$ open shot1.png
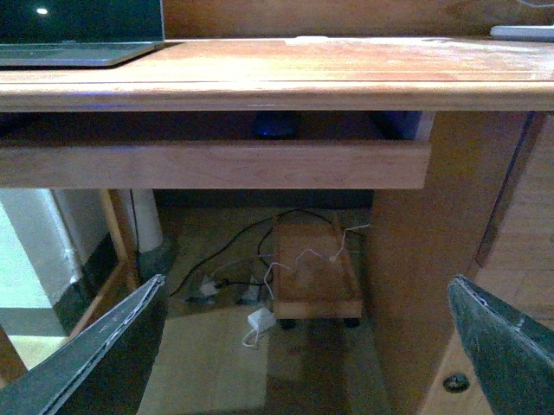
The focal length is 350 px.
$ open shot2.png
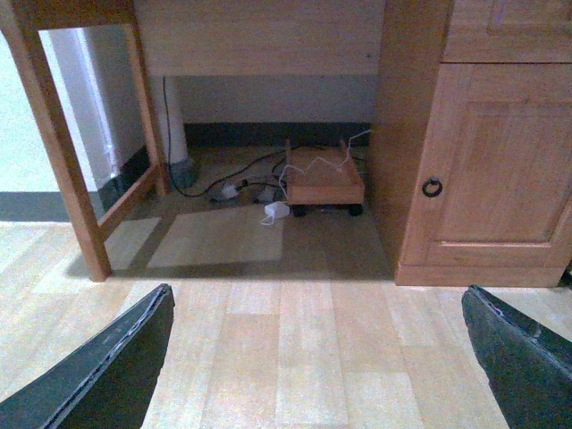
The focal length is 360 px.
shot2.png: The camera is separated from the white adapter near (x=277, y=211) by 118.8cm.
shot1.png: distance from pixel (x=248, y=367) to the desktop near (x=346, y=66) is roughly 77.2cm
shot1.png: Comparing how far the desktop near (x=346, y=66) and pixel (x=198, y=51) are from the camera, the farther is pixel (x=198, y=51).
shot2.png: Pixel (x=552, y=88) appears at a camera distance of 66.4cm.
